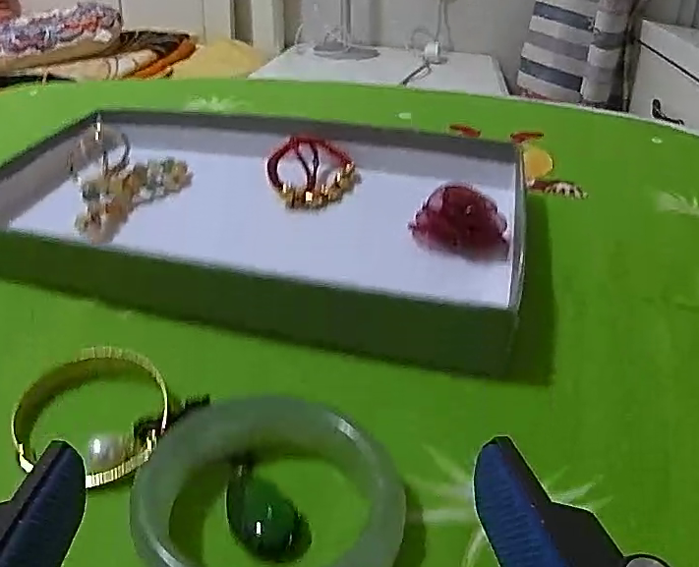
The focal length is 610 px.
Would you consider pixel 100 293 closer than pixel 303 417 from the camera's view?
No

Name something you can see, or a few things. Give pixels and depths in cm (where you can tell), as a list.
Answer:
- red cord bracelet [312, 172]
- green pendant [267, 516]: 16.3 cm
- grey shallow tray [238, 290]: 22.8 cm
- pearl [104, 451]: 17.6 cm

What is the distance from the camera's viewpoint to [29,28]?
42.66 inches

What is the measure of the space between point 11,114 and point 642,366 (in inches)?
22.17

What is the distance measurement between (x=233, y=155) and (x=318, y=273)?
5.81 inches

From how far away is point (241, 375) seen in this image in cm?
22.1

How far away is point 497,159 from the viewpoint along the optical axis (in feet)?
1.133

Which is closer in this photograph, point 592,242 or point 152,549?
point 152,549

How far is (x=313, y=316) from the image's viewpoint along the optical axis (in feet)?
0.745

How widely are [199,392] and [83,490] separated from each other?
111 mm

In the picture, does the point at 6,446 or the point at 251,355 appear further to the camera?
the point at 251,355

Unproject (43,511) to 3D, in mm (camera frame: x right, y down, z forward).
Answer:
(-50, 38, 86)

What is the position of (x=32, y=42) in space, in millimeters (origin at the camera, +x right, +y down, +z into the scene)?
(-640, -506, 1060)

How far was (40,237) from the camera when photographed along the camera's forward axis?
0.798 feet

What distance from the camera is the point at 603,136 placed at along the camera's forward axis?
46.1 centimetres

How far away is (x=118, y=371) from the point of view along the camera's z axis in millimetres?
219

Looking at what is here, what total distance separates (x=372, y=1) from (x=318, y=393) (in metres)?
1.364

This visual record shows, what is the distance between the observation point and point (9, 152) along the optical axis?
1.363 ft
